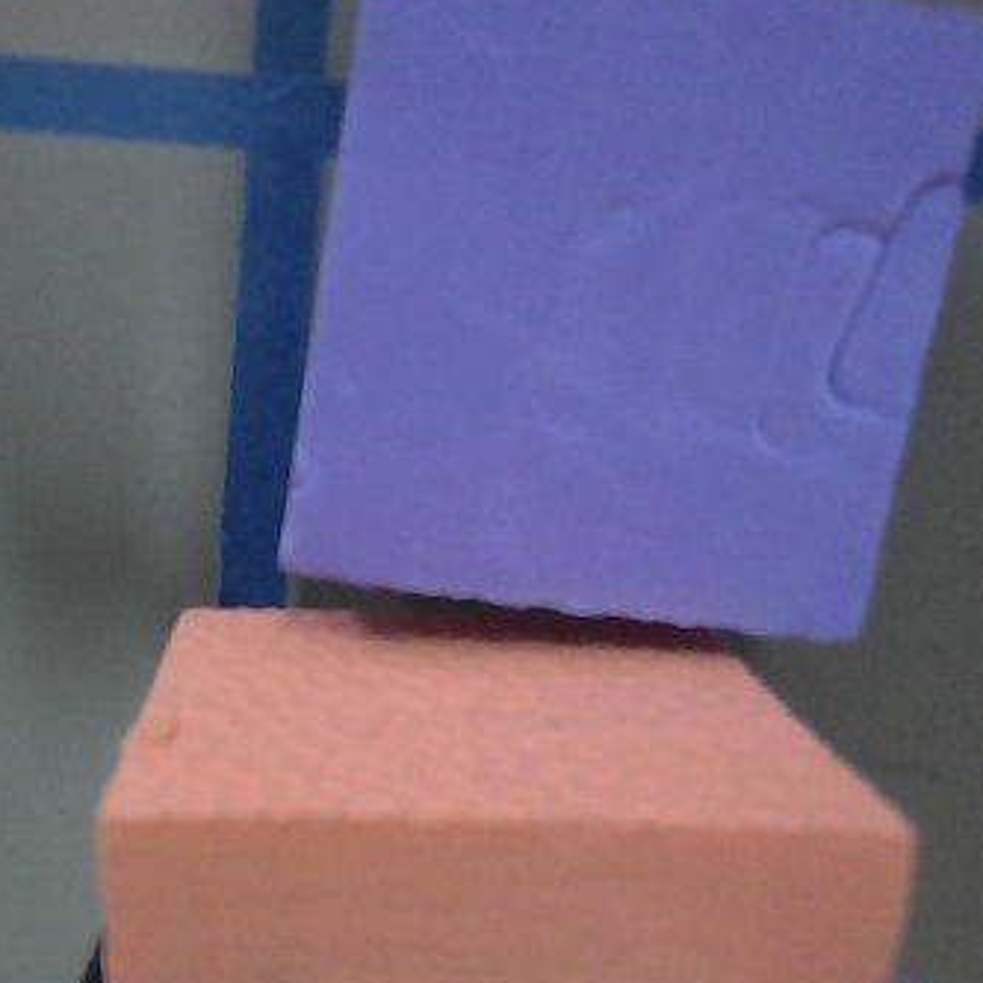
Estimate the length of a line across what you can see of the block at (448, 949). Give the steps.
Actual size ≈ 6.2 cm
Opposite edges: (107, 949), (895, 949)
Size in pixels = 895 - 107 = 788 px
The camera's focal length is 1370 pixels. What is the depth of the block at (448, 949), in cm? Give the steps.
Depth = focal length · actual size / size in pixels = 1370 · 6.2 / 788 = 10.8 cm
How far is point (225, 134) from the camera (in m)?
0.181
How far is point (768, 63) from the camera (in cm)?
12.5
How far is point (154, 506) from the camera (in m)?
0.187
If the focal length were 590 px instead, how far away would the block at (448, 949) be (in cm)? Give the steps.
Depth = focal length · actual size / size in pixels = 590 · 6.2 / 788 = 4.6 cm
